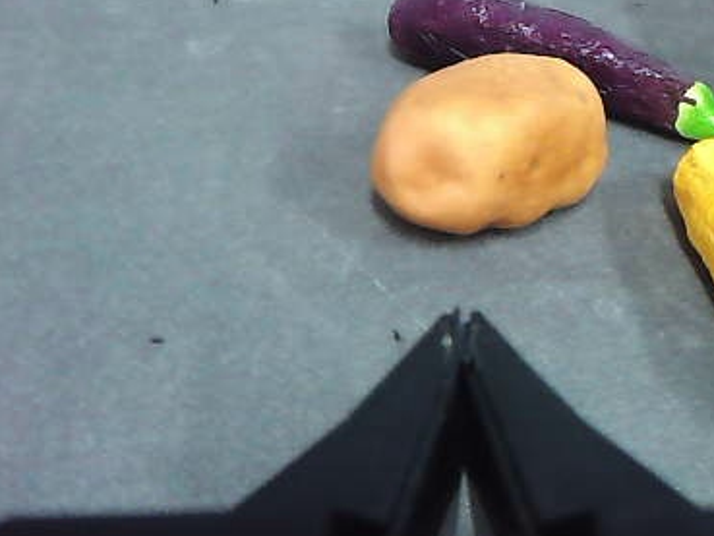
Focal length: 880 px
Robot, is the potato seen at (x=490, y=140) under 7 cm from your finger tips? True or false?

false

